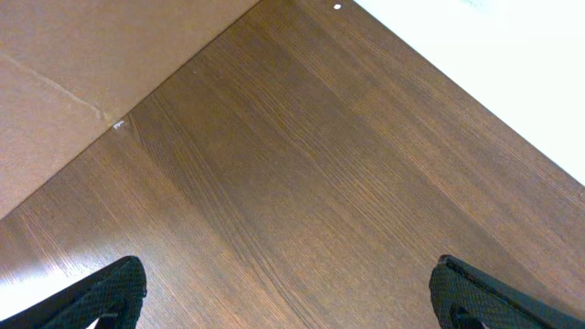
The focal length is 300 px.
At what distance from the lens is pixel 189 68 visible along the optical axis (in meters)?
0.49

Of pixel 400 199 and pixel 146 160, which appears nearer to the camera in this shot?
pixel 400 199

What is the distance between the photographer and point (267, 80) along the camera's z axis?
0.48 m

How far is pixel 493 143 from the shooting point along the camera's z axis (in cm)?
44.0

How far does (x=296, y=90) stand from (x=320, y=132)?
79 mm

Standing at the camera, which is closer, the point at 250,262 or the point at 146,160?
the point at 250,262

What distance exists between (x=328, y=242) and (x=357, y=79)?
0.26 metres

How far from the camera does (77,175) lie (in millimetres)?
461

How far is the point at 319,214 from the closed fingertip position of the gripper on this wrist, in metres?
0.34

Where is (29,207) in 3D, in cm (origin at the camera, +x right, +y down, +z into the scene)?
(-40.8, 6.5, 45.3)

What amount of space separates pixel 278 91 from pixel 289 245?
0.781ft

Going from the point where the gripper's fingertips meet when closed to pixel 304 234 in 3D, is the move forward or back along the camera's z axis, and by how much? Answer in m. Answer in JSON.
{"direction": "forward", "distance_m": 0.328}

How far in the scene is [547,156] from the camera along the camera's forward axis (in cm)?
43.2

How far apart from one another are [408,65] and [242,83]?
26.8cm

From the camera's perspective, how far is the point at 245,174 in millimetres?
447

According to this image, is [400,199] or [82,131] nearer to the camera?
[400,199]

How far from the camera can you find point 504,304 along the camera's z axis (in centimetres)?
6.4

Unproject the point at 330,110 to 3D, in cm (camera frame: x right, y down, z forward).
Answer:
(5.7, -8.7, 46.4)

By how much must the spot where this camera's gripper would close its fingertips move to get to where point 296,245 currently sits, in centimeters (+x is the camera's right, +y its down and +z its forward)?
(0.5, 7.9, 32.5)

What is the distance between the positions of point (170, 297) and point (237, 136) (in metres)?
0.25

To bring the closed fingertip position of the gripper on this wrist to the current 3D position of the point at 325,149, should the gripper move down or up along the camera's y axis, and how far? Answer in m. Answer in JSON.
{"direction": "up", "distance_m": 0.058}

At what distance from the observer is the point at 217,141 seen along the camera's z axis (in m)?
0.46

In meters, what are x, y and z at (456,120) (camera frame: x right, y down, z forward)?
(0.249, -0.069, 0.451)

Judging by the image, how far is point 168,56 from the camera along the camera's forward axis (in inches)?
18.92

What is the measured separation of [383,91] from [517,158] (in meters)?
0.22
